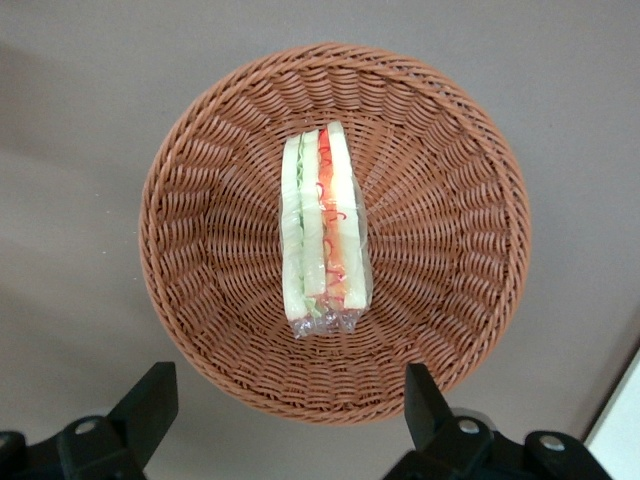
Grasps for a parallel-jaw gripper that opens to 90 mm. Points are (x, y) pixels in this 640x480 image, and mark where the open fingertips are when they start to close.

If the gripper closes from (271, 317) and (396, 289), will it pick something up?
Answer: Yes

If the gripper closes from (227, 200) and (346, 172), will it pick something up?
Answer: No

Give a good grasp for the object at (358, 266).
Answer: [[258, 274], [394, 255]]

